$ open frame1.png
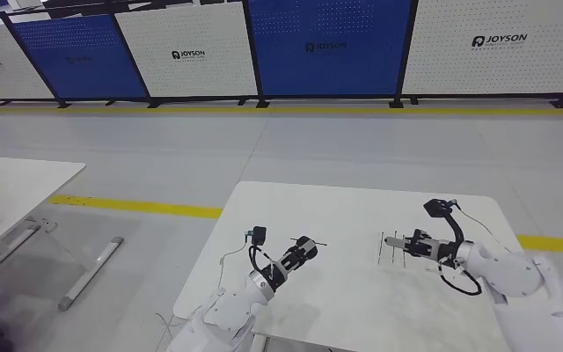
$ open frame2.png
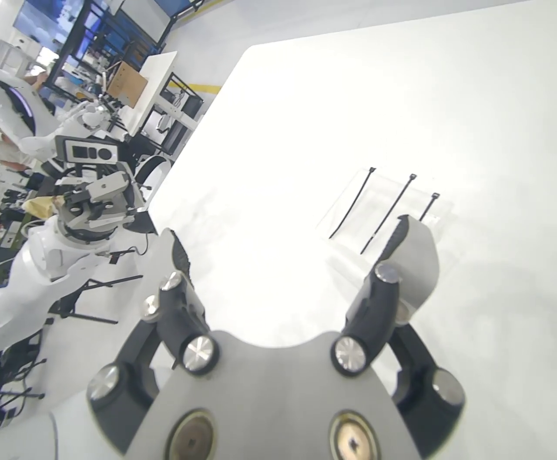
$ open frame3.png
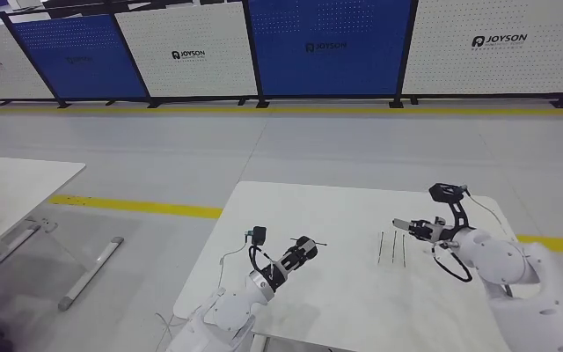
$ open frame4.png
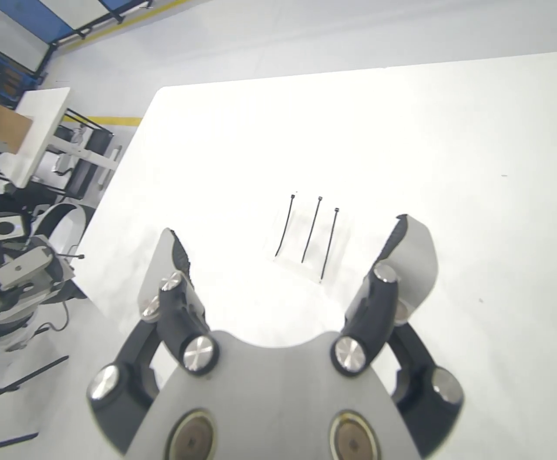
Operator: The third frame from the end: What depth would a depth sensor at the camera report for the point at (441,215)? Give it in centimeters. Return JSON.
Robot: {"answer_cm": 20.3}
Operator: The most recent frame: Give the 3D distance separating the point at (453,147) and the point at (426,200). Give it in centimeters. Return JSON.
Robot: {"answer_cm": 7.7}
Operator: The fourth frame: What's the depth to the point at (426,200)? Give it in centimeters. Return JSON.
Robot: {"answer_cm": 24.6}
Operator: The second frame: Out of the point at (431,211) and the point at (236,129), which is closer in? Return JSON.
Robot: {"answer": "point at (431,211)"}
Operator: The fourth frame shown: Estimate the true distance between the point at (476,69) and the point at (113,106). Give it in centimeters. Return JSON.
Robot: {"answer_cm": 314.6}
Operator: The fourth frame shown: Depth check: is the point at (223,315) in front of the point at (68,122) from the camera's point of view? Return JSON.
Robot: {"answer": true}
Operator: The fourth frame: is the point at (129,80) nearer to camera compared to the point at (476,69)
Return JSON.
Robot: {"answer": false}
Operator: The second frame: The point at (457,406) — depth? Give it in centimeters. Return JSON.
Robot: {"answer_cm": 6.0}
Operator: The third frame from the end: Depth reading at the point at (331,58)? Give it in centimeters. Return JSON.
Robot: {"answer_cm": 36.9}
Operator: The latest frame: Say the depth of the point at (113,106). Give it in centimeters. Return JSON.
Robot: {"answer_cm": 218.1}
